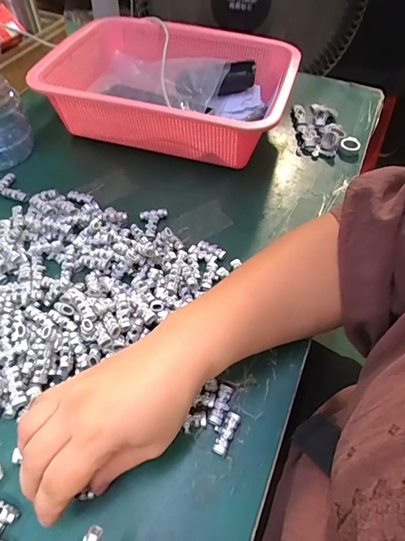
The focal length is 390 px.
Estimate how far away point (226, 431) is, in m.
0.280
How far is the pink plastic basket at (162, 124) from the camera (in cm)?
50.6
